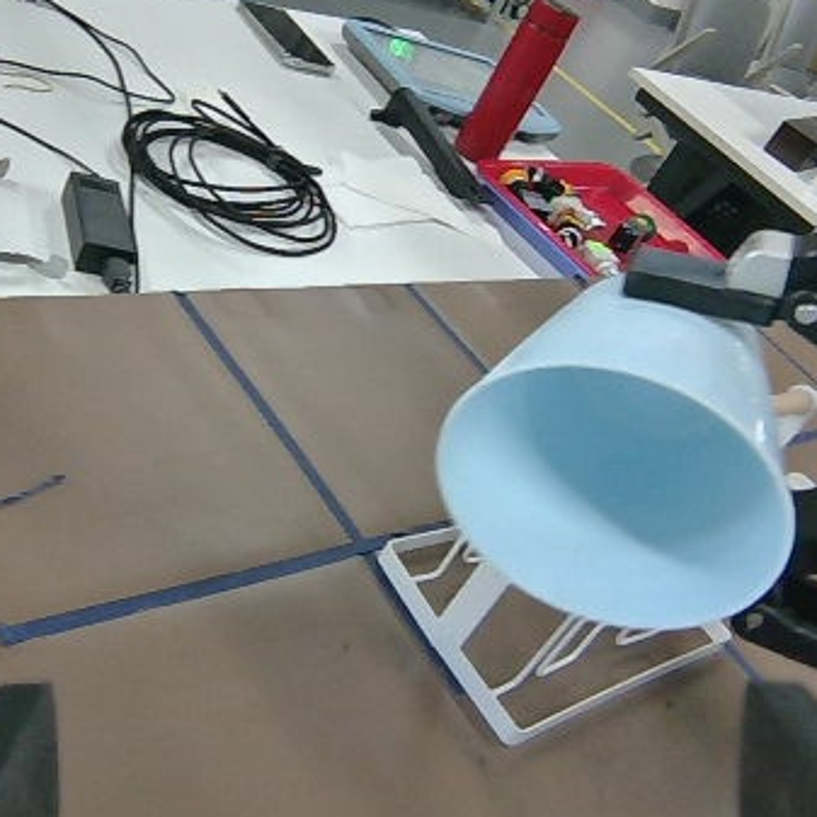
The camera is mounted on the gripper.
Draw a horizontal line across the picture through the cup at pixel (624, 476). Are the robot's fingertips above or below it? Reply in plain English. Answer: In the picture, the robot's fingertips are below the cup at pixel (624, 476).
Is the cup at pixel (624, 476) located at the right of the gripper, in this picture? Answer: yes
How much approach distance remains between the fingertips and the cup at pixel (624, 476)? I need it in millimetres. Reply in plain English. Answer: The forward offset of the cup at pixel (624, 476) from the gripper's fingertips along the approach axis is 208 mm.
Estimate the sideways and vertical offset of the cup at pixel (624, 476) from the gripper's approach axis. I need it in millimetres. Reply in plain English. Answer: In the gripper frame, pointing the fingers straight at the cup at pixel (624, 476) calls for a shift of 84 mm right and 24 mm down.
